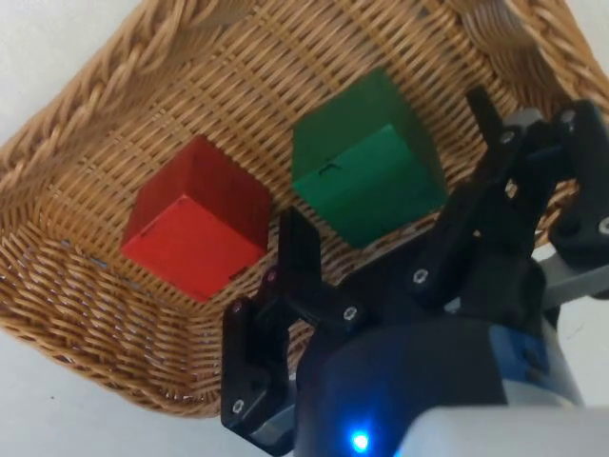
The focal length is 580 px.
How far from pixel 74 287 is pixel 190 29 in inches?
6.90

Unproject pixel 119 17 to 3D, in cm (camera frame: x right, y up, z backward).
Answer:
(-8.3, 9.8, -25.8)

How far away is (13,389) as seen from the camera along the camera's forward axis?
453 millimetres

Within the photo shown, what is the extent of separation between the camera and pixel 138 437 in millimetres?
506

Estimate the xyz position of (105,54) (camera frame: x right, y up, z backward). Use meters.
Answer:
(-0.074, 0.068, -0.214)

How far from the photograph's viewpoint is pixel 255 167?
303 mm

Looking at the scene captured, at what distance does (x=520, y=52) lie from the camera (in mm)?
238

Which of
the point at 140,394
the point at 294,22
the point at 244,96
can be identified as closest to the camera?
the point at 294,22

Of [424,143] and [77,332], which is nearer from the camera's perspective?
[424,143]

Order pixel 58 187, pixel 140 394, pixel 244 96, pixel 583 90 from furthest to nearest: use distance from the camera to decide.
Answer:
1. pixel 140 394
2. pixel 58 187
3. pixel 244 96
4. pixel 583 90

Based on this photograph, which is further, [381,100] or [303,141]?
[303,141]

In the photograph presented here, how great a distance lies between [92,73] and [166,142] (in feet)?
0.253

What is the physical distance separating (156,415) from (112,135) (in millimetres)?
277

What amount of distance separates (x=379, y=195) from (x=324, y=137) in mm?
36

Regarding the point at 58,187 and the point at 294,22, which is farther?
the point at 58,187

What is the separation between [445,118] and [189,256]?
14.3 cm

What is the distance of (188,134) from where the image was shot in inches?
11.46

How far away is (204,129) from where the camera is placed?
289 millimetres

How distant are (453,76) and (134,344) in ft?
0.769

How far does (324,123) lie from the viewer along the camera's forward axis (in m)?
0.266

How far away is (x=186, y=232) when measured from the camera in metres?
0.262

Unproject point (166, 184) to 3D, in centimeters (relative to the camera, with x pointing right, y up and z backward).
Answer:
(-6.6, 2.6, -27.5)

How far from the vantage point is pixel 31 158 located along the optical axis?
0.802 feet
